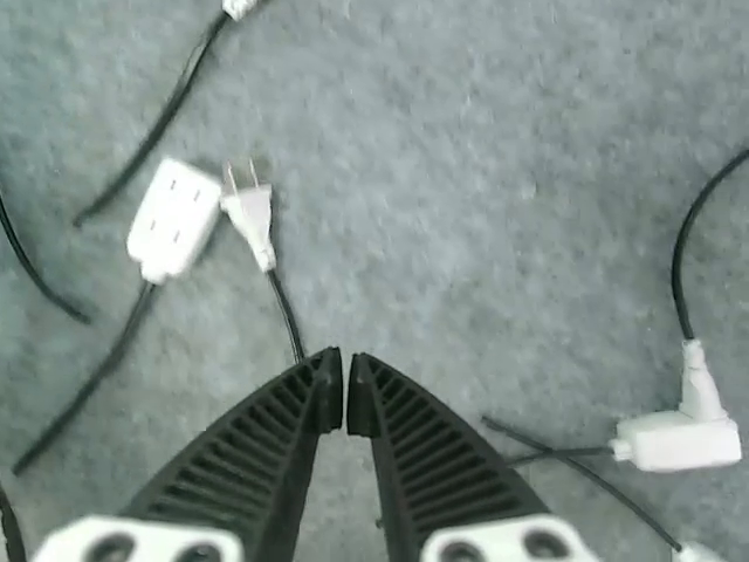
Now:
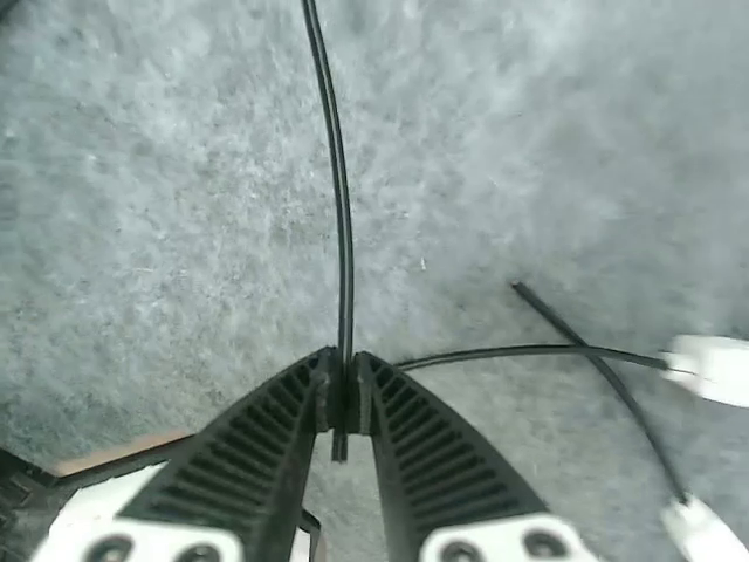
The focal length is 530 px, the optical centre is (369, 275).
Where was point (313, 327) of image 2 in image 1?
[351, 487]
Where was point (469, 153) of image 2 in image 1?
[420, 345]
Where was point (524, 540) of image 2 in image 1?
on the gripper
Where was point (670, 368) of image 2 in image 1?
[616, 451]
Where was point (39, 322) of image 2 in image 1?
hidden
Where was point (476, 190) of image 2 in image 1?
[432, 366]
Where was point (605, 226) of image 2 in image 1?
[531, 364]
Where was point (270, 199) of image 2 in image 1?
hidden
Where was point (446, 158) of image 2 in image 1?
[405, 352]
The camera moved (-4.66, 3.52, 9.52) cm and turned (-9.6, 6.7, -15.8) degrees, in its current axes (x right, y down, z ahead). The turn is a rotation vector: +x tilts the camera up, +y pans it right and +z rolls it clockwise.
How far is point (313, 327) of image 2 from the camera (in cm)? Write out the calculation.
In image 1: (351, 487)
Lens distortion: small
Without the rotation = (351, 487) rotated by (9.6, -6.7, 15.8) degrees = (248, 373)
Shift in x = 248 - 313 = -65 px
Pixels from centre = 248 - 369 = -121 px
Depth = (focal length * move right - pixels from centre * move ahead) / shift = (530 * (-4.66) - (-121) * 9.52) / (-65) = (-2469.8 - (-1151.92)) / (-65) = -1317.88 / (-65) = 20.3 cm
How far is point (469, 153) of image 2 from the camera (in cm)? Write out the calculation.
In image 1: (420, 345)
Lens distortion: small
Without the rotation = (420, 345) rotated by (9.6, -6.7, 15.8) degrees = (350, 259)
Shift in x = 350 - 469 = -119 px
Pixels from centre = 350 - 369 = -19 px
Depth = (focal length * move right - pixels from centre * move ahead) / shift = (530 * (-4.66) - (-19) * 9.52) / (-119) = (-2469.8 - (-180.88)) / (-119) = -2288.92 / (-119) = 19.2 cm
